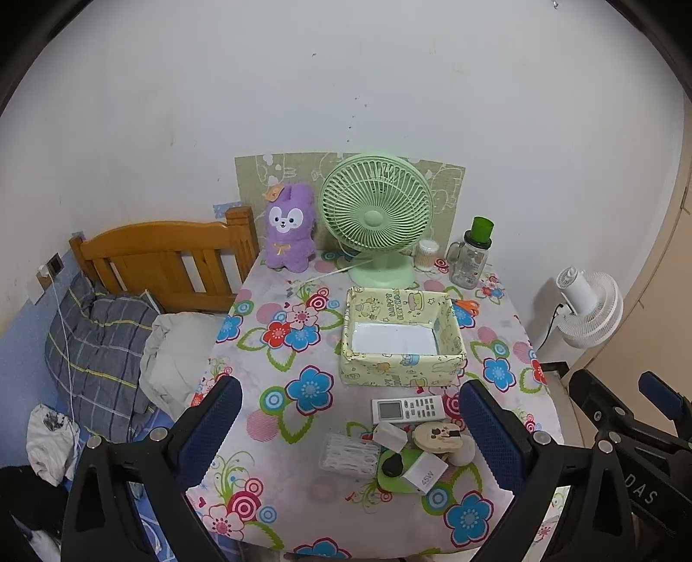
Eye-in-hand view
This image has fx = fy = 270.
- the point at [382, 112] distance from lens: 0.502 metres
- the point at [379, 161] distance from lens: 0.405 metres
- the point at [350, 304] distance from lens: 0.473 metres
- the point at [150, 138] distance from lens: 0.498 metres
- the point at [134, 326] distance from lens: 0.721 metres
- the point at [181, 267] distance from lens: 0.798 metres
